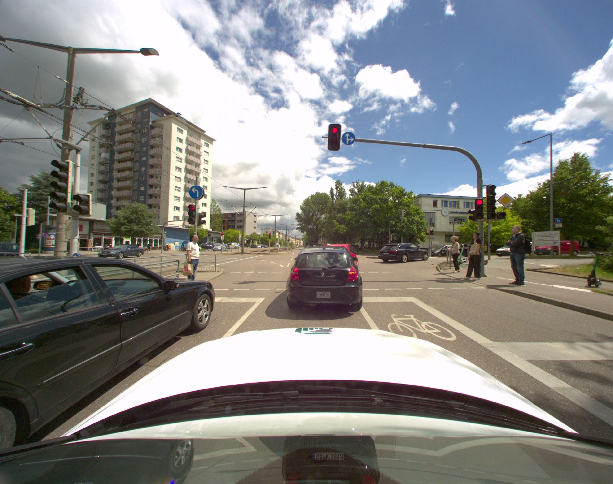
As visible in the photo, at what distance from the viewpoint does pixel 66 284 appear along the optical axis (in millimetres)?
2299

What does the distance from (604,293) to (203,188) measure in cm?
1380

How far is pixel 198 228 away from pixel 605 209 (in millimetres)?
56530

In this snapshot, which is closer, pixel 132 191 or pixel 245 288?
pixel 245 288

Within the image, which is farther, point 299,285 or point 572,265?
point 572,265

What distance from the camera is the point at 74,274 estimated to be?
85.4 inches

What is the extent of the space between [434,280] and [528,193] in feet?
63.4

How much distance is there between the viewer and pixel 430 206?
4207cm

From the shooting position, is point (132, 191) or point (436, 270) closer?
point (436, 270)

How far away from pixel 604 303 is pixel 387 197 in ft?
109

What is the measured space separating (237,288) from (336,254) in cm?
413

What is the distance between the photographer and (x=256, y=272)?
11709 millimetres

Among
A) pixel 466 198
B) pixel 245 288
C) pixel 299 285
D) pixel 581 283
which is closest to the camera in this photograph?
pixel 299 285

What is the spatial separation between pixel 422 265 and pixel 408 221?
936 inches

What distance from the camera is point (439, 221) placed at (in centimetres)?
4219

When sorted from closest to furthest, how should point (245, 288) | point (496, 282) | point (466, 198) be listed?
1. point (245, 288)
2. point (496, 282)
3. point (466, 198)

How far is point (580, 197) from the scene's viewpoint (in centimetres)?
1832

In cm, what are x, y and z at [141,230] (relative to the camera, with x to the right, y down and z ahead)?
(-3140, -190, 4245)

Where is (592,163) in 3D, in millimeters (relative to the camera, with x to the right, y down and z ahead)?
(22843, -6188, 18595)

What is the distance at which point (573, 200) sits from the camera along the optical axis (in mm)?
18454

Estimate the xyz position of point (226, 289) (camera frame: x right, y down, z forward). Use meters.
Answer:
(-2.68, 1.53, 7.33)

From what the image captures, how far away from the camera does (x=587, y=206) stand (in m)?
18.0

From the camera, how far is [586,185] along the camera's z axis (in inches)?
723
